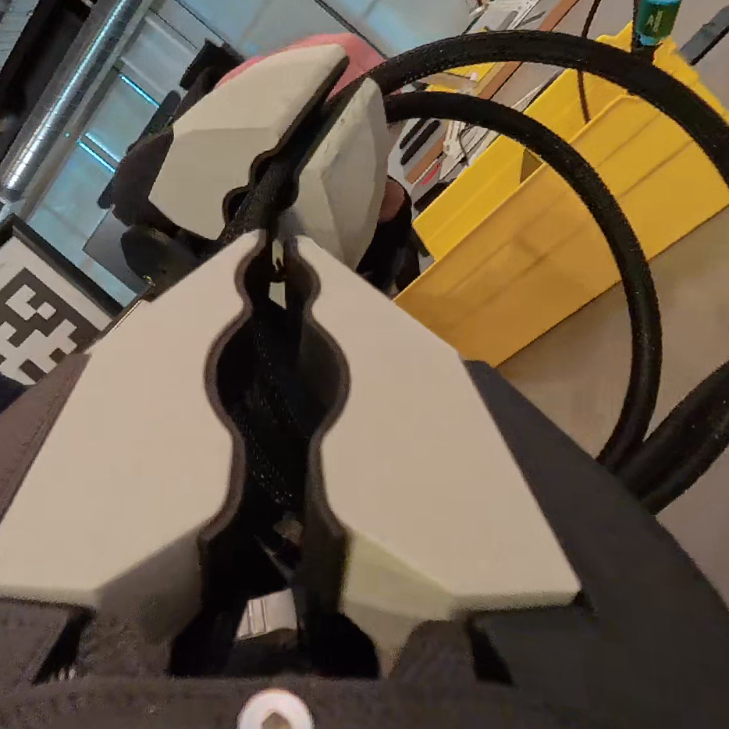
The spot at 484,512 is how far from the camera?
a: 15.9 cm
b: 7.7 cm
b
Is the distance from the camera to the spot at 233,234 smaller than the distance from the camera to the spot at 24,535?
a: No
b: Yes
a
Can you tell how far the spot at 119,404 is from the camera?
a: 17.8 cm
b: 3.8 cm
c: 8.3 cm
c
